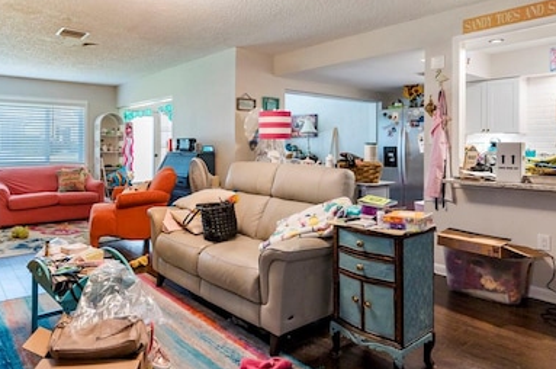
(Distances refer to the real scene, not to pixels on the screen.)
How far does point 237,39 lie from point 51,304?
3310 millimetres

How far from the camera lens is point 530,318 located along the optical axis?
3.16 m

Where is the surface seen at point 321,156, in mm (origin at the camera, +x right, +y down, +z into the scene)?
(802, -601, 8284)

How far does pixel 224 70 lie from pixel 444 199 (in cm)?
291

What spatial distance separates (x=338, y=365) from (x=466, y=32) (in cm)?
300

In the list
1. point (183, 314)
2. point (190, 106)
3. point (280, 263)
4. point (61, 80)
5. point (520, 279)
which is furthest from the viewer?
point (61, 80)

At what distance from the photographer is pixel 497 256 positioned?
10.6 feet

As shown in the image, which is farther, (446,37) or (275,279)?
(446,37)

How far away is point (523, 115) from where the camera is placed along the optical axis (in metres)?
4.85

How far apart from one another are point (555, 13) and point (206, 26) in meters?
2.89

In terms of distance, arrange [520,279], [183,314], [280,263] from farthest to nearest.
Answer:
[520,279]
[183,314]
[280,263]

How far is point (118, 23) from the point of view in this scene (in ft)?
12.2

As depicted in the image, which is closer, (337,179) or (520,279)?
(337,179)

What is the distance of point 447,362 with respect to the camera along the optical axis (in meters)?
2.45

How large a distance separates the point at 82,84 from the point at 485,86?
6550 mm

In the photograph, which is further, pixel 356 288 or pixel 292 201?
pixel 292 201

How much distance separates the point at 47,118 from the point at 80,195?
7.57 ft

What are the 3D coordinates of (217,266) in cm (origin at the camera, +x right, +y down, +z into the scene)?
(-40, 51, 257)

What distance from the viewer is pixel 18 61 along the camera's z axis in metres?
5.11

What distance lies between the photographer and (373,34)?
4.41 m

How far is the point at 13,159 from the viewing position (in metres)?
6.49

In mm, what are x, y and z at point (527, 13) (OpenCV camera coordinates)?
(1921, -1362, 3411)

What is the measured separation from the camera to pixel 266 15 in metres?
3.72
